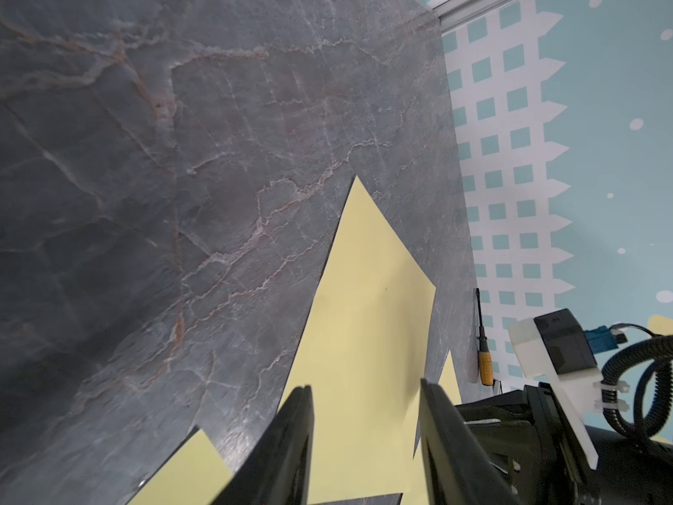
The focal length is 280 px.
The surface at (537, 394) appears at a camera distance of 24.0 centimeters.
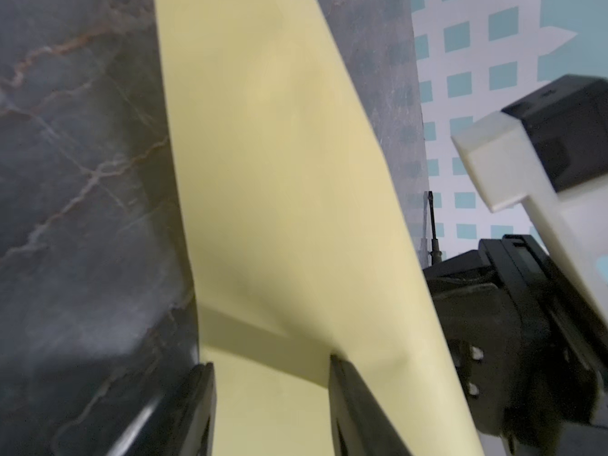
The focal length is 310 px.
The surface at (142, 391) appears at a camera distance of 7.8 centimeters.
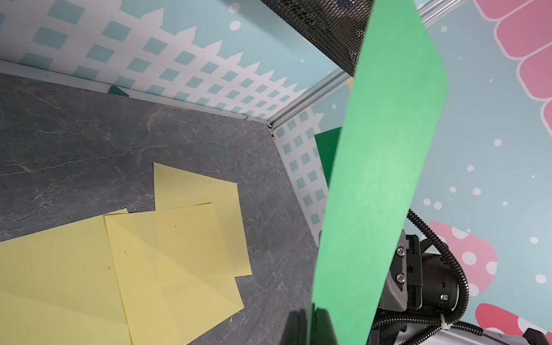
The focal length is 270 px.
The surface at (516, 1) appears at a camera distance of 57.9 centimeters.
